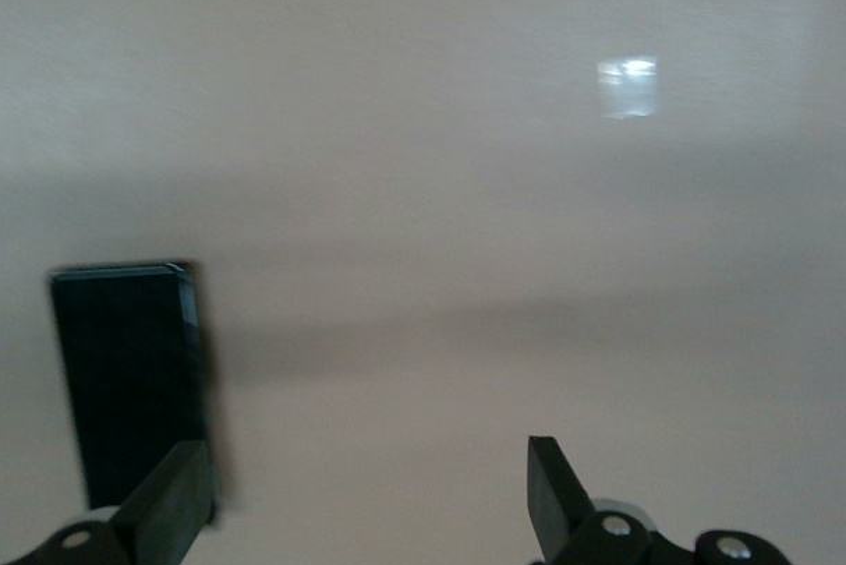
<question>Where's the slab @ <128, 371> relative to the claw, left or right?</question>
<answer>left</answer>
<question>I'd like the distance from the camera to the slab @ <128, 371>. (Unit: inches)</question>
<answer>11.4 inches</answer>
